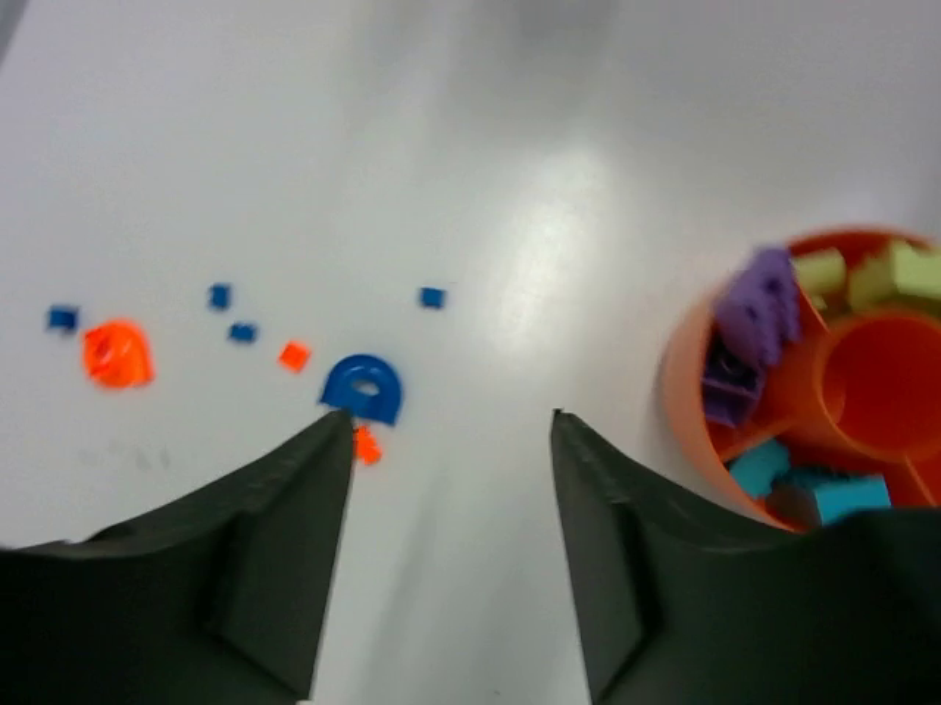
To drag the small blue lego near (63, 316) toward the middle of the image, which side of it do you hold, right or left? right
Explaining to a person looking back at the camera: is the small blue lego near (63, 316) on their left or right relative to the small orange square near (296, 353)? right
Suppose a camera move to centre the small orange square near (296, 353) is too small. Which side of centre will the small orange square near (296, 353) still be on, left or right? left
